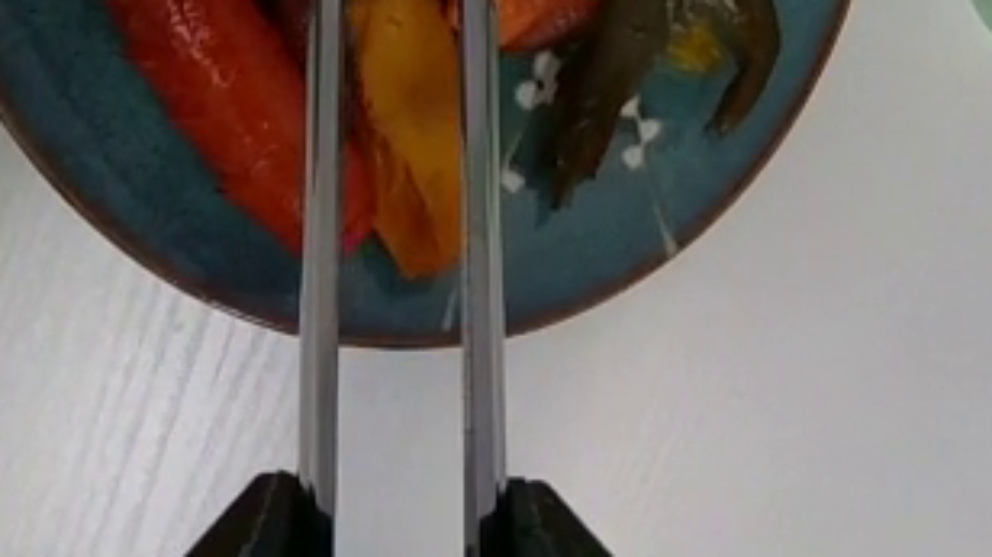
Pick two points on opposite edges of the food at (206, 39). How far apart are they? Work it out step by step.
True size: about 2.7 cm
Edges: (147, 76), (259, 7)
Size in pixels = sqrt((259 - 147)^2 + (76 - 7)^2) = 132 px
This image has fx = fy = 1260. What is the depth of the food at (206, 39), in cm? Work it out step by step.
Distance from the camera = focal length * true size / size in pixels = 1260 * 2.7 / 132 = 25.8 cm
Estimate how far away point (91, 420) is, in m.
0.303
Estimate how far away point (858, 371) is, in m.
0.375
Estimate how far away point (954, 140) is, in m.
0.362
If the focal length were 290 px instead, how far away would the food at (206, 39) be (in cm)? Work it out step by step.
Distance from the camera = focal length * true size / size in pixels = 290 * 2.7 / 132 = 5.9 cm
